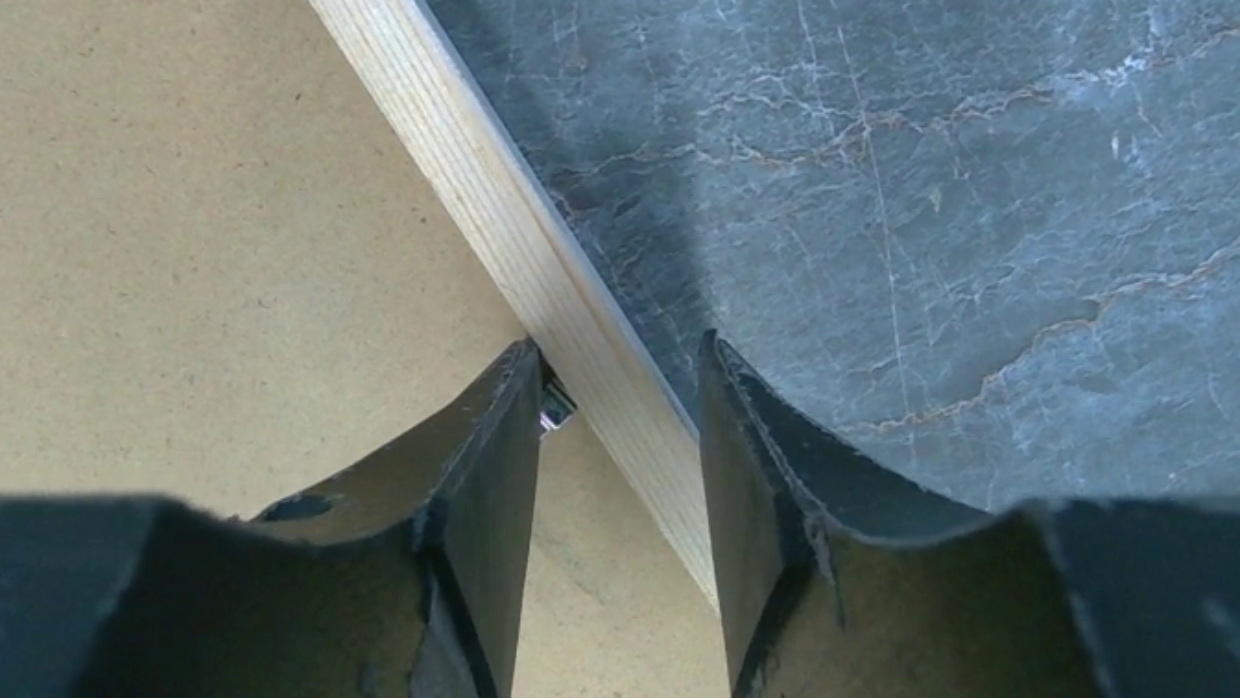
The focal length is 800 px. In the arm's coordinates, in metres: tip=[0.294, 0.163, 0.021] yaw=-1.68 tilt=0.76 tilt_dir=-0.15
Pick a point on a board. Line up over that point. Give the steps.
Board: pixel (91, 156)
Going straight down, the gripper lands at: (617, 349)
Offset right in the picture: about -0.102 m
Offset up in the picture: about 0.037 m
Picture right, in the arm's axes = (cos(yaw), sin(yaw)) = (cos(-1.68), sin(-1.68)) = (-0.109, -0.994)
Picture up, in the arm's axes = (-sin(yaw), cos(yaw)) = (0.994, -0.109)
Move = offset right * picture right + offset up * picture up = -0.102 * (-0.109, -0.994) + 0.037 * (0.994, -0.109) = (0.048, 0.097) m
Target = tip + move = (0.294, 0.163) + (0.048, 0.097) = (0.342, 0.260) m
Length of the move = sqrt(0.048^2 + 0.097^2) = 0.108 m
Lined up to begin with (within 0.02 m)? 0.108 >= 0.02, so no
